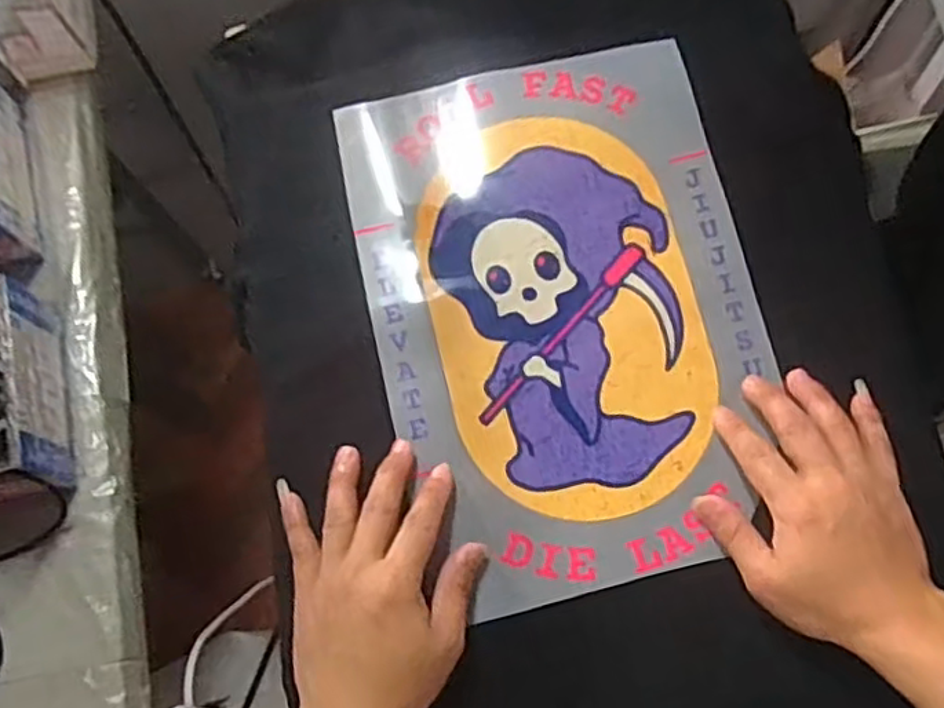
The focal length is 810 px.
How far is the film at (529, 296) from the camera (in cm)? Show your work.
Opposite edges: (493, 71), (631, 581)
Physical size ≈ 34.5 cm
Size in pixels = √((631 - 493)² + (581 - 71)²) = 528 px
Depth = focal length × physical size / size in pixels = 810 × 34.5 / 528 = 52.9 cm
